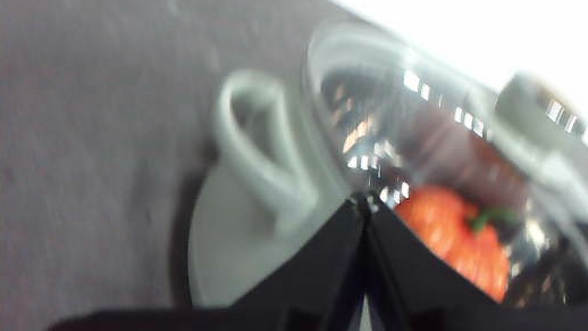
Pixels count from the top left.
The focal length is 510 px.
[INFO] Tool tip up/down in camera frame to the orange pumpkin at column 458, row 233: Down
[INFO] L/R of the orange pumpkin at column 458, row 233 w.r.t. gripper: Right
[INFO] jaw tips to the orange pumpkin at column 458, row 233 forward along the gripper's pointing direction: 136mm
